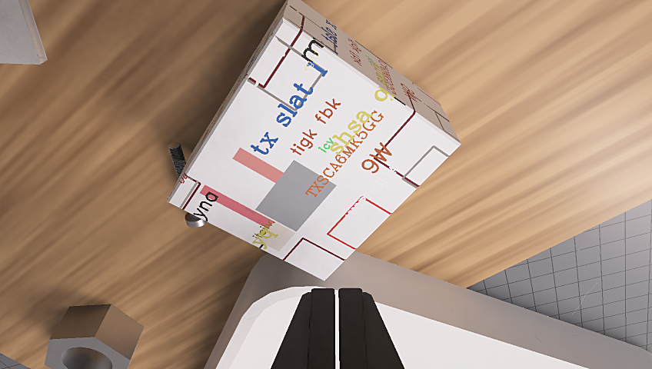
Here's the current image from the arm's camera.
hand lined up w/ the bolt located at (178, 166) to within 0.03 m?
No.

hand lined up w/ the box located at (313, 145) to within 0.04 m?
Yes.

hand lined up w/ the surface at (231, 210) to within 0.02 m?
No.

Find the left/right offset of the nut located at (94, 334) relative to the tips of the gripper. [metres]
It's 0.115 m to the left.

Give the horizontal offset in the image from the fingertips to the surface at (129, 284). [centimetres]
Probably 10.1 cm to the left.

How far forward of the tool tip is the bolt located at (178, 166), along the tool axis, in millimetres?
About 68 mm.

